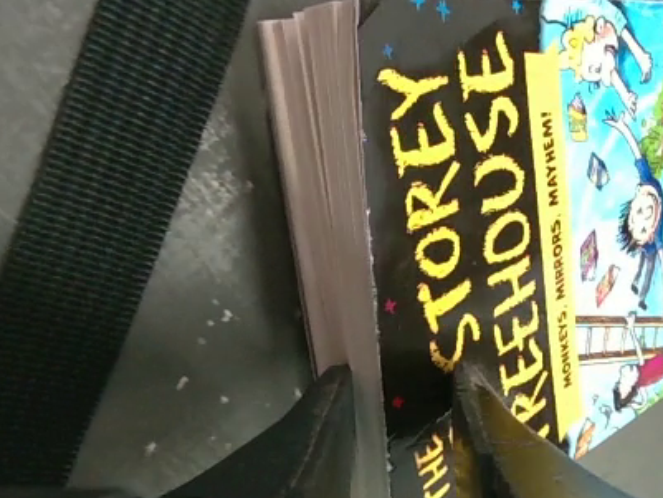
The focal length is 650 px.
Kindly provide the distance between the black webbing strap at (109, 182) and point (386, 217). Give it in m. Answer: 0.052 m
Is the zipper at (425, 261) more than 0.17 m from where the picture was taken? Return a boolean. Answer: no zipper in view
